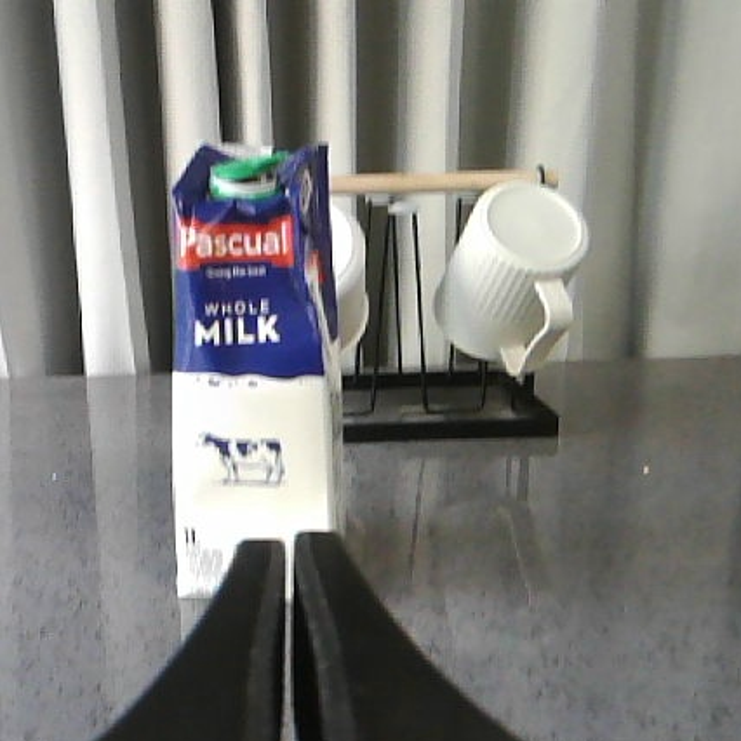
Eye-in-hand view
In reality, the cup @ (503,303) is 3.3 inches wide.
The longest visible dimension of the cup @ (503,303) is 4.7 inches.
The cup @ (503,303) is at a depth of 21.9 inches.
